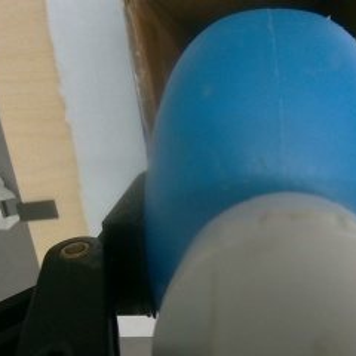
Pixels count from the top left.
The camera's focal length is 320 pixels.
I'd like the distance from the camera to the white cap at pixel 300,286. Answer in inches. About 2.2 inches
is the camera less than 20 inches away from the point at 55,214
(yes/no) Yes
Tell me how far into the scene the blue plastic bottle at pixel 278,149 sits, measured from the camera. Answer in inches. About 3.1 inches
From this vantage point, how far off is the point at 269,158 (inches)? About 3.1 inches
